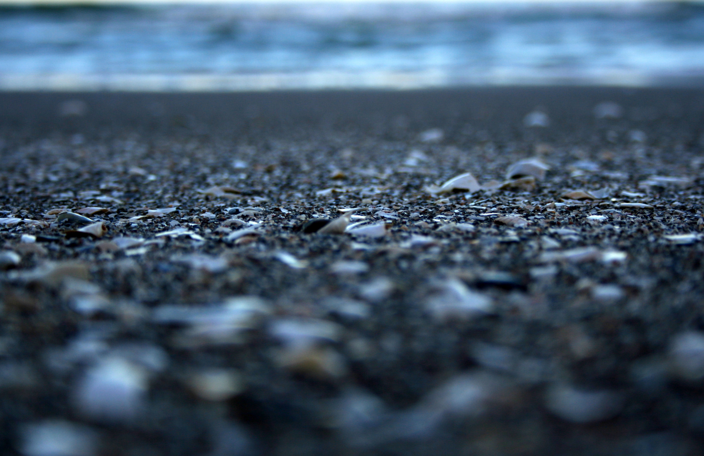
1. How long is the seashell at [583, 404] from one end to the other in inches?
Measured along its longest side, the seashell at [583, 404] is about 0.7 inches.
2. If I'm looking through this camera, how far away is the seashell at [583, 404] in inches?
Measured from the camera, the seashell at [583, 404] is 6.2 inches away.
